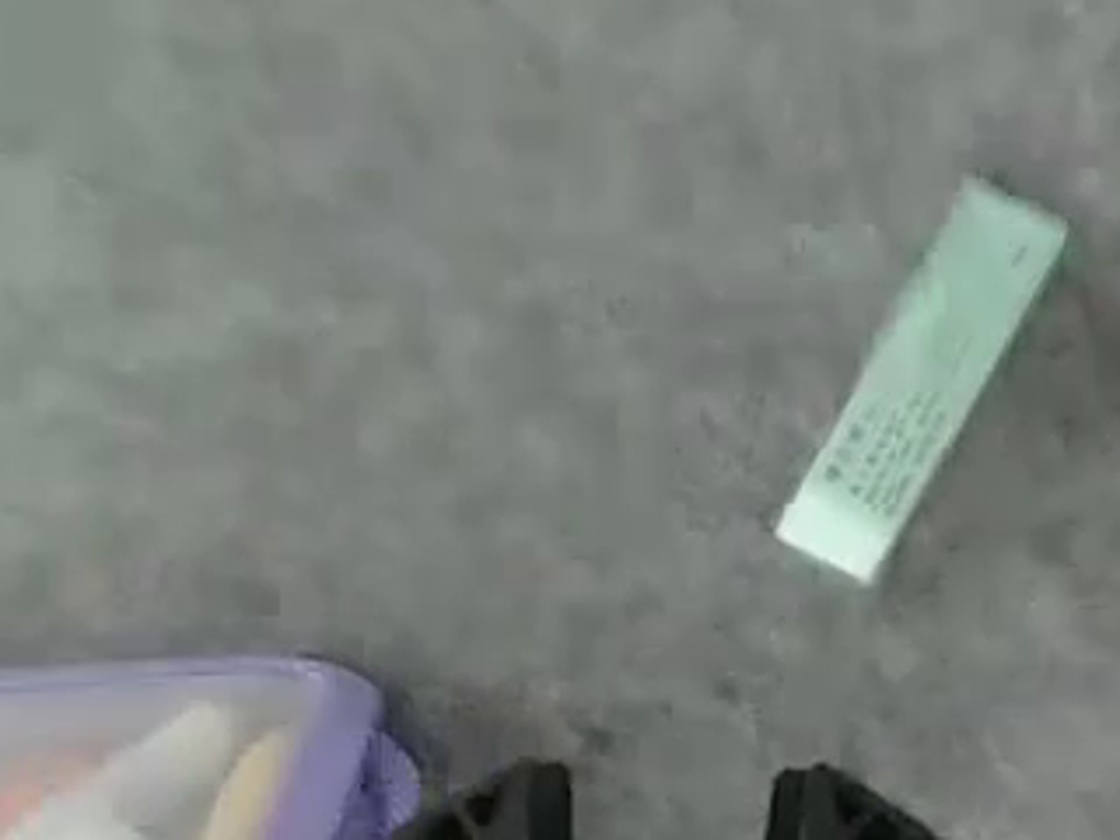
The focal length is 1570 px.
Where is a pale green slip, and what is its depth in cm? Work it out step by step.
Pixel: (918, 376)
Edge pixels: (817, 562), (1023, 200)
Apparent size = sqrt((1023 - 817)**2 + (562 - 200)**2) = 417 px
Real size ~ 6.9 cm
Depth = focal length * real size / apparent size = 1570 * 6.9 / 417 = 26.0 cm
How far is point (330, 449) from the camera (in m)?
0.271
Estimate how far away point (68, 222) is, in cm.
29.2
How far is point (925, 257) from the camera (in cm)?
26.0
